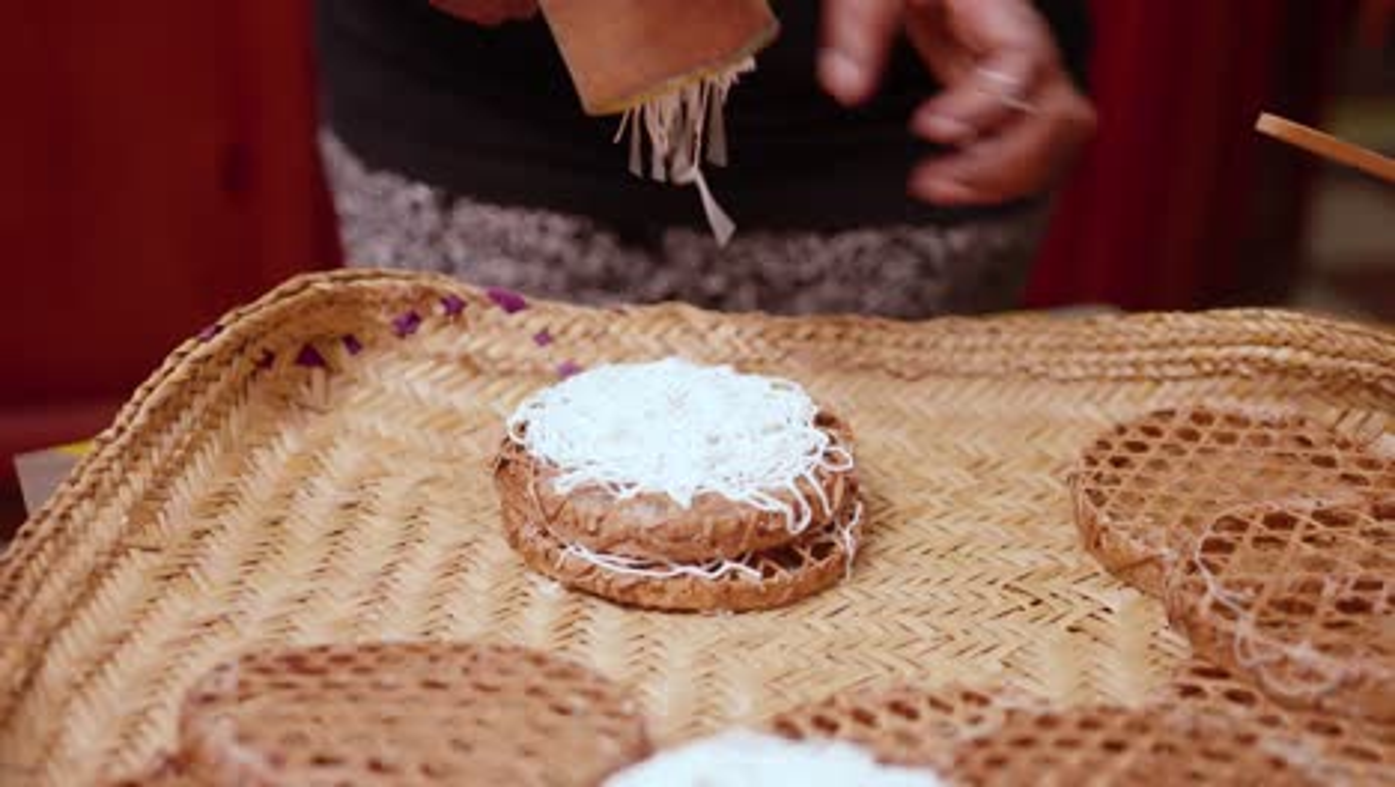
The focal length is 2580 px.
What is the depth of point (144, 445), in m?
1.167
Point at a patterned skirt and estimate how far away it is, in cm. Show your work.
Position in the image: (681, 251)
Edge pixels: (341, 228), (1020, 281)
Apparent size = √((1020 - 341)² + (281 - 228)²) = 681 px
Physical size ≈ 36.0 cm
Distance = focal length × physical size / apparent size = 2580 × 36.0 / 681 = 136.4 cm
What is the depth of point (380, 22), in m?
1.349
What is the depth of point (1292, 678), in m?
1.053
